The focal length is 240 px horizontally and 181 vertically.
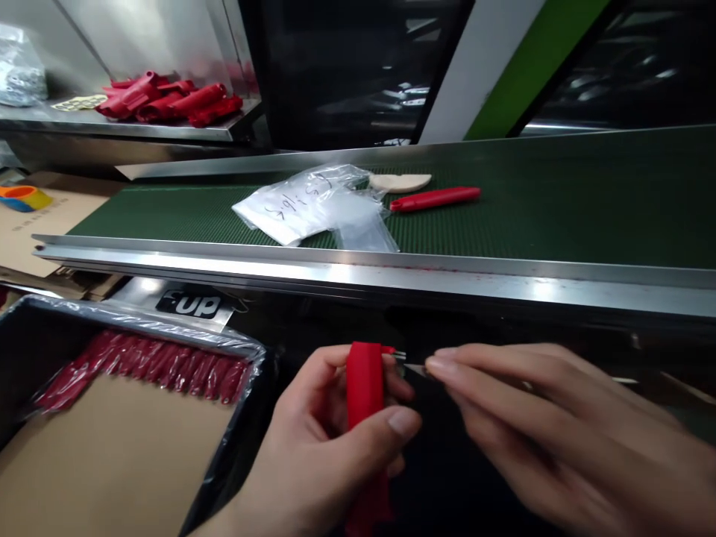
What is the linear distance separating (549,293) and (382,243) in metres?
0.194

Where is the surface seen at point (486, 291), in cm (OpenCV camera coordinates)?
(13.7, 3.4, 29.5)

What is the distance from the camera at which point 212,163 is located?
546 mm

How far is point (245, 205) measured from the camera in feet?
1.325

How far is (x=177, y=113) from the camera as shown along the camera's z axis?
35.3 cm

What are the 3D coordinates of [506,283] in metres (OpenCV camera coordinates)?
(0.161, 0.022, 0.304)

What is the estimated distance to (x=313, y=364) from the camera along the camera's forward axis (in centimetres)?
14.5

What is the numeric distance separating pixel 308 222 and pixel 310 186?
0.348 feet

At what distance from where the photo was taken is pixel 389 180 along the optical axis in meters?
0.416

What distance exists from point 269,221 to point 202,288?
36.6cm

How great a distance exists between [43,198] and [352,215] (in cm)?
97.5

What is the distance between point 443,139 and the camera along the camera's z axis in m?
0.613

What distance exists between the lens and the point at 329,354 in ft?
0.485

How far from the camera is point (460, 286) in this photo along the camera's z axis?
29.8 cm

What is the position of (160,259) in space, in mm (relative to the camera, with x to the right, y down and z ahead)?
(-346, -21, 358)

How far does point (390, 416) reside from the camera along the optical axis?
0.121 meters
